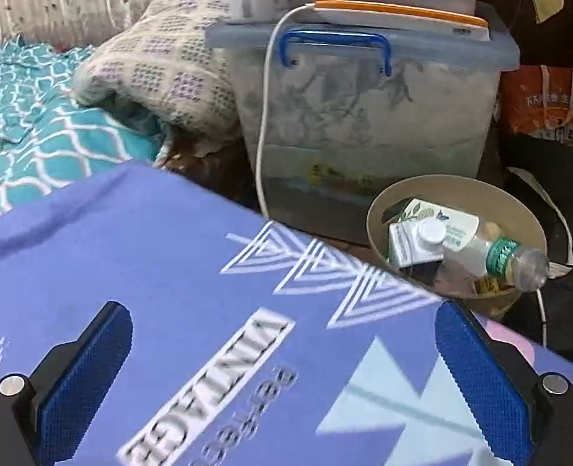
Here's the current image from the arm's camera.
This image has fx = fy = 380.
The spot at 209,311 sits 0.324 m from the camera.
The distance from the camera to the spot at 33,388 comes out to 0.067 m.
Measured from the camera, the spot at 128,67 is 0.586 m away.
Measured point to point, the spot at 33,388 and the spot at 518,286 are 0.362 m apart.
